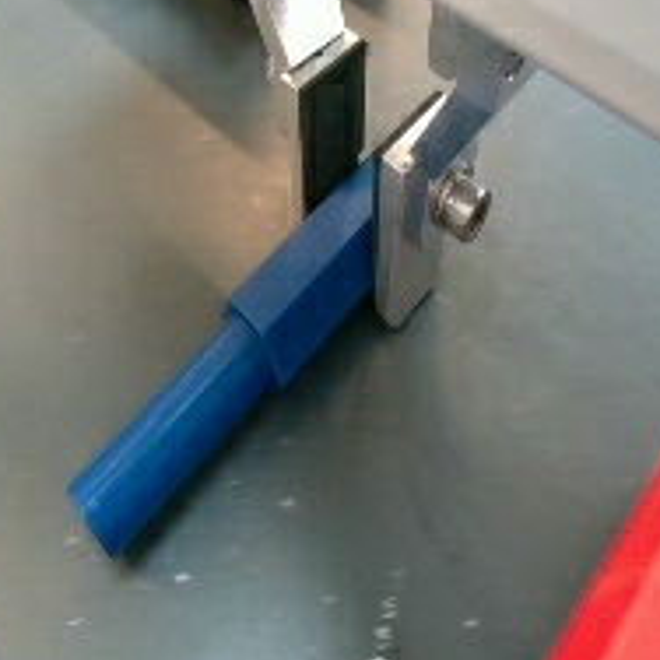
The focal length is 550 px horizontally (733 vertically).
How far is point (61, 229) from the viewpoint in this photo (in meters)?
0.16

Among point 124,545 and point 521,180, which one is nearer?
point 124,545

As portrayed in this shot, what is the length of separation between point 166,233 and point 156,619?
0.08 m

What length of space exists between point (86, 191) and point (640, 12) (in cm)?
15.6

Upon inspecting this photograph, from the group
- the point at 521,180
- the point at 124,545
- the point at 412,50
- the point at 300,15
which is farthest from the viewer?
the point at 412,50

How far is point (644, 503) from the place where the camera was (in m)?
0.11

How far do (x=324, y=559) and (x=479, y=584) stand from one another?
33mm

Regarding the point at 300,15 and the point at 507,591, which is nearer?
the point at 507,591

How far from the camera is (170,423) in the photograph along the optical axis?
0.12 metres

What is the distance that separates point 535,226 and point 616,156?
0.124 feet

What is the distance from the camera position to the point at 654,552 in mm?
97

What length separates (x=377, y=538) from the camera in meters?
0.12

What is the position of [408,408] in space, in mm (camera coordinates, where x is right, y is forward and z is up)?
(19, 133, -15)

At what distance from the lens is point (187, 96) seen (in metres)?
0.19

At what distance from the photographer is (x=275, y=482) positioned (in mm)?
125

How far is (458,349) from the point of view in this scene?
141mm

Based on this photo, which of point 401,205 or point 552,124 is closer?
point 401,205

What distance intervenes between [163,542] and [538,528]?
0.272 ft

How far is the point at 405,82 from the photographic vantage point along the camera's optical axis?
19.1 centimetres

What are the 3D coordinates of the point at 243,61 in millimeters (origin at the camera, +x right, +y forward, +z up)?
(-31, 199, 72)

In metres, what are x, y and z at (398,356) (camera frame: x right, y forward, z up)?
(0.018, 0.140, -0.005)

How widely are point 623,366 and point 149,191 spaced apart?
5.48 inches

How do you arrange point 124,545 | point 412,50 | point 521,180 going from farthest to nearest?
point 412,50 > point 521,180 > point 124,545
